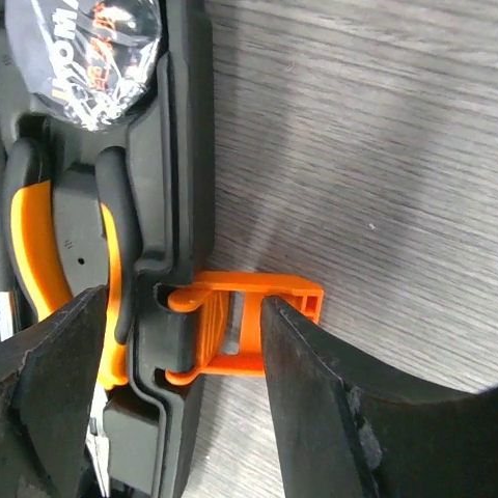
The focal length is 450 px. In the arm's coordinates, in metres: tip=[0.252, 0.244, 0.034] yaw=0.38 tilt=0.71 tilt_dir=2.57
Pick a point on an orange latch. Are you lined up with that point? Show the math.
Orange latch: at (246, 323)
Going straight down, the gripper lands at: (181, 301)
Error right in the picture ≈ 0.017 m
Error up in the picture ≈ -0.012 m
Picture right, in the arm's axes = (cos(yaw), sin(yaw)) = (cos(0.38), sin(0.38)) = (0.929, 0.371)
Picture up, in the arm's axes = (-sin(yaw), cos(yaw)) = (-0.371, 0.929)
Move = error right × picture right + error up × picture up = 0.017 × (0.929, 0.371) + (-0.012) × (-0.371, 0.929) = (0.020, -0.005) m
Target = tip + move = (0.252, 0.244) + (0.020, -0.005) = (0.272, 0.239) m
Distance to move = √(0.020² + (-0.005)²) = 0.021 m
Lined up (within 0.02 m)? 0.021 ≥ 0.02, so no
